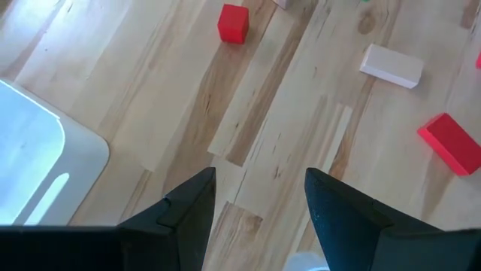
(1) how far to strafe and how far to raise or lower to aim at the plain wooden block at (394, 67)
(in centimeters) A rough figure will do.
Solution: right 16 cm and up 4 cm
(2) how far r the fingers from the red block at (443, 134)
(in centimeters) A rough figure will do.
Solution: around 24 cm
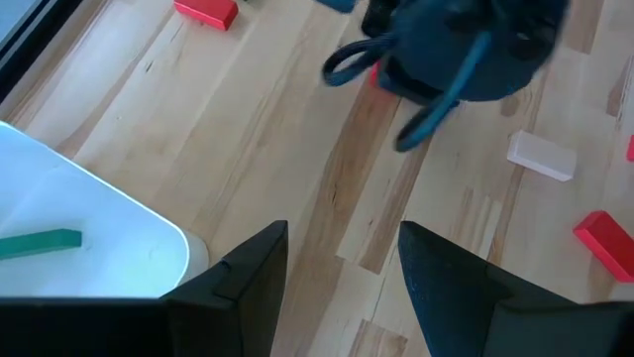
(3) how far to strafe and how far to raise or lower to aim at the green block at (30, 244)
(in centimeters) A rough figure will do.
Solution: left 25 cm and down 8 cm
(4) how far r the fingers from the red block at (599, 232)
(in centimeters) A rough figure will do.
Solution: around 31 cm
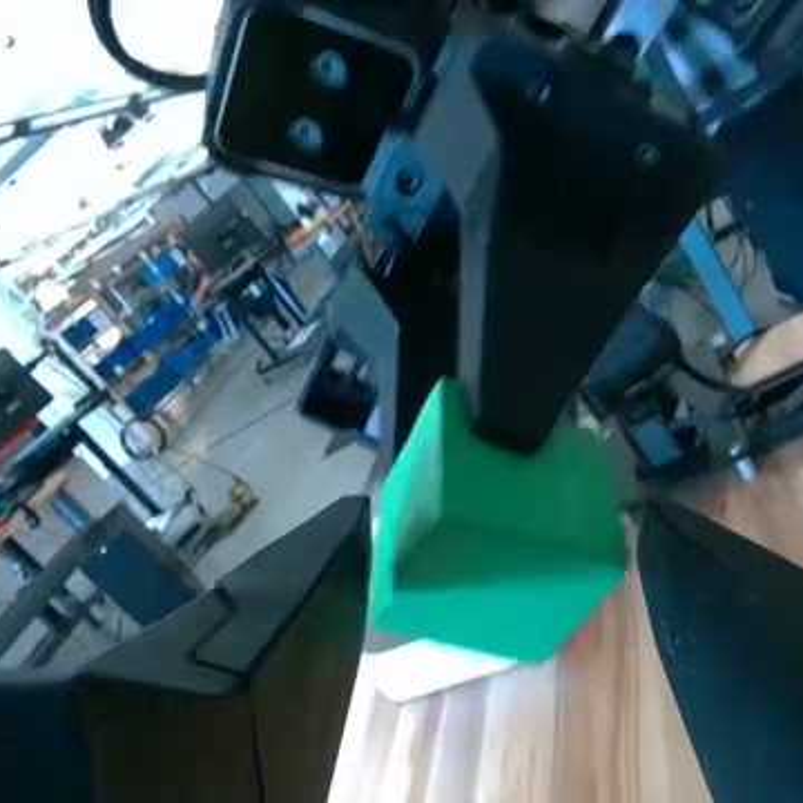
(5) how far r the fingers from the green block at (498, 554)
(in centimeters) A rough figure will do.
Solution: around 1 cm
